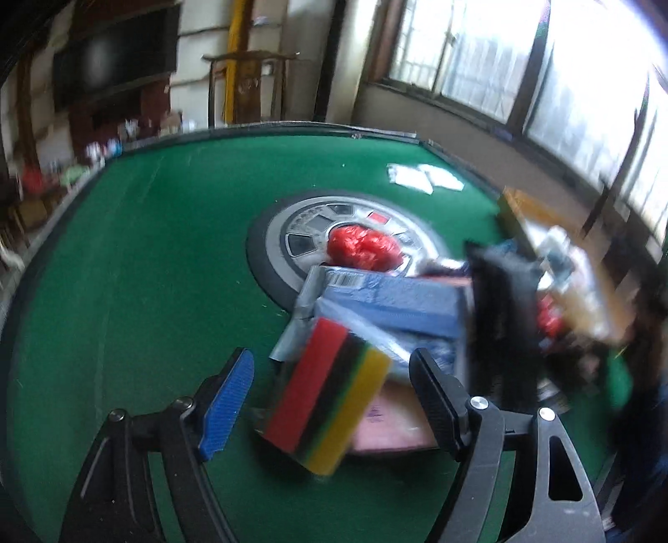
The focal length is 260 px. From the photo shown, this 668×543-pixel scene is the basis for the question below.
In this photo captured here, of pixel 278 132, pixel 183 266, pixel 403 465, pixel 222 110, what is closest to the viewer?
pixel 403 465

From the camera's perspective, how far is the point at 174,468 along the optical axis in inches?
1.64

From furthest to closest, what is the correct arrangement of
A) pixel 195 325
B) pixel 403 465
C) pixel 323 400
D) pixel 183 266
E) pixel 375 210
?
1. pixel 375 210
2. pixel 183 266
3. pixel 195 325
4. pixel 403 465
5. pixel 323 400

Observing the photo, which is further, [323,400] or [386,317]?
[386,317]

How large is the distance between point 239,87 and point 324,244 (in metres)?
1.140

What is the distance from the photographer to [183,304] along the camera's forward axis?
0.190m

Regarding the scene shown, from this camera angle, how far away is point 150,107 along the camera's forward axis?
1323mm

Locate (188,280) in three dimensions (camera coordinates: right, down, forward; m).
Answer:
(-0.129, -0.002, 0.206)

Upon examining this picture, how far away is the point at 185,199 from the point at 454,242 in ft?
1.207

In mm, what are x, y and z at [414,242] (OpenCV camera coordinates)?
(100, -47, 293)

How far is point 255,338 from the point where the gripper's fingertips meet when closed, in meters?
0.077

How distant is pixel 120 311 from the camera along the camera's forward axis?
0.557 feet

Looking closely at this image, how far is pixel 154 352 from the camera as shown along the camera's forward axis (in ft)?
0.511

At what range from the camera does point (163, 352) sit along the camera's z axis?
158 mm

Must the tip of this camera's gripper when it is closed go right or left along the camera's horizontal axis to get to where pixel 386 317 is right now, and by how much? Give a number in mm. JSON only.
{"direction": "right", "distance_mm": 36}

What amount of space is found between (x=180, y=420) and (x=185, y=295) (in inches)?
6.40

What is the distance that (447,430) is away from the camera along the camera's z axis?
0.211ft

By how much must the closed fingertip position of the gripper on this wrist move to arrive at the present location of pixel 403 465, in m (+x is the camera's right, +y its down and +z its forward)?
(0.048, 0.085, 0.002)

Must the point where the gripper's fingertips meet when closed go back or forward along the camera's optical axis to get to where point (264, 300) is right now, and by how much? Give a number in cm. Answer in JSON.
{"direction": "forward", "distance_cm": 7.6}

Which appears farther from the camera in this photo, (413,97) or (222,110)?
(222,110)

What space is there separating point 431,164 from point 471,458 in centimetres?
61.7

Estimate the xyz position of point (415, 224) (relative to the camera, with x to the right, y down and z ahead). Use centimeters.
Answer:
(11.2, -7.7, 32.5)

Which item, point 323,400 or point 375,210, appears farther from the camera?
point 375,210

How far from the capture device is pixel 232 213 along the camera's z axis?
0.926ft

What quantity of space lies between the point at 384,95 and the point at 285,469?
6.840 ft

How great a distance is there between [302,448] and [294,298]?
12.6cm

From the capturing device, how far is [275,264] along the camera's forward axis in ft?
0.769
